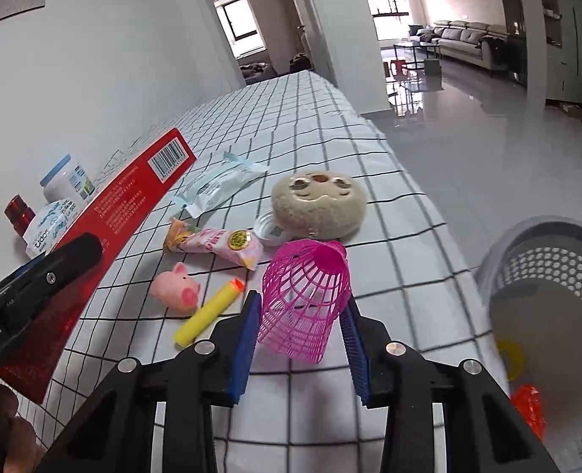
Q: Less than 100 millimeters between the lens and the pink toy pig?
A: nope
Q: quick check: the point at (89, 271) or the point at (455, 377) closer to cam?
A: the point at (455, 377)
